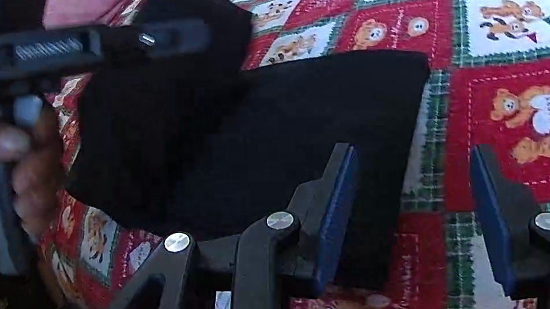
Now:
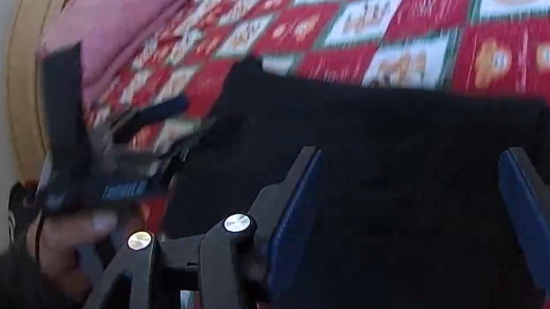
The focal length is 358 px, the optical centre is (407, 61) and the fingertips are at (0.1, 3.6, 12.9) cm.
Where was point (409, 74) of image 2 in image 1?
[299, 50]
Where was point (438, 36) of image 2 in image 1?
[328, 20]
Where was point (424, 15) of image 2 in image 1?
[319, 6]
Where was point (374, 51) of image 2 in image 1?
[274, 37]
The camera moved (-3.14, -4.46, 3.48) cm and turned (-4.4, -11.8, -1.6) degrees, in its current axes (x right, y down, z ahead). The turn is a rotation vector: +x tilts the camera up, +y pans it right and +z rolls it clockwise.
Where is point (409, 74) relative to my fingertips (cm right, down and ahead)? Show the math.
Same point in image 1: (299, 50)
Lens distortion: small
Corrected for the turn = (299, 50) rotated by (4.4, 11.8, 1.6) degrees = (376, 21)
Disparity in y = 21 - 74 = -53 px
Pixels from centre = 21 - 61 = -40 px
Depth = (focal length * move down - pixels from centre * move ahead) / disparity = (358 * (-4.46) - (-40) * 3.48) / (-53) = (-1596.68 - (-139.2)) / (-53) = -1457.48 / (-53) = 27.5 cm
Right of the camera = (x - centre x) * depth / focal length = (409 - 407) * 27.5 / 358 = 0.2 cm
Down from the camera = (y - centre y) * depth / focal length = (74 - 61) * 27.5 / 358 = 1.0 cm
Offset = (right, down, depth) - fingertips = (0.2, 1.0, 27.5) - (0.1, 3.6, 12.9) = (0.1, -2.6, 14.6) cm
Is that point where the fingertips would close? no
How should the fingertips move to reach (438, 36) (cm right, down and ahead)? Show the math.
Same point in image 1: (328, 20)
Lens distortion: small
Corrected for the turn = (328, 20) rotated by (4.4, 11.8, 1.6) degrees = (404, -8)
Disparity in y = -8 - 36 = -44 px
Pixels from centre = -8 - 61 = -69 px
Depth = (focal length * move down - pixels from centre * move ahead) / disparity = (358 * (-4.46) - (-69) * 3.48) / (-44) = (-1596.68 - (-240.12)) / (-44) = -1356.56 / (-44) = 30.8 cm
Right of the camera = (x - centre x) * depth / focal length = (438 - 407) * 30.8 / 358 = 2.7 cm
Down from the camera = (y - centre y) * depth / focal length = (36 - 61) * 30.8 / 358 = -2.2 cm
Offset = (right, down, depth) - fingertips = (2.7, -2.2, 30.8) - (0.1, 3.6, 12.9) = (2.6, -5.8, 17.9) cm
Is that point where the fingertips would close? no
